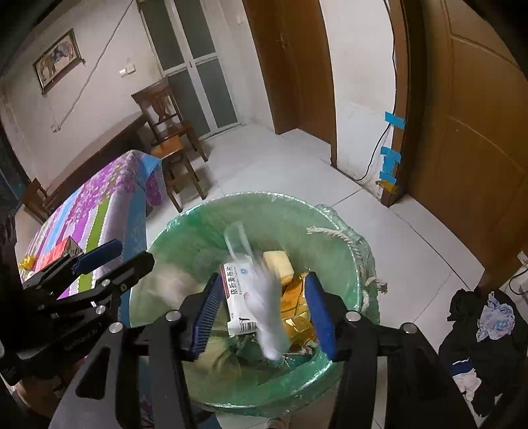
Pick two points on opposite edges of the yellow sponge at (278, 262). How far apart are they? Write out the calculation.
Actual size ≈ 5.0 cm
Edges: (272, 250), (288, 283)
Size in the image = √((288 − 272)² + (283 − 250)²) = 37 px
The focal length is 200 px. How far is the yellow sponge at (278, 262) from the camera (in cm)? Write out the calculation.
Distance from the camera = focal length × actual size / size in the image = 200 × 5.0 / 37 = 27.0 cm
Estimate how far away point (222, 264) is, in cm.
29.8
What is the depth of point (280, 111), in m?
1.76
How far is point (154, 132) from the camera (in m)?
1.74
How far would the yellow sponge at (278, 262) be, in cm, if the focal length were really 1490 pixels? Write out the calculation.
Distance from the camera = focal length × actual size / size in the image = 1490 × 5.0 / 37 = 201.4 cm
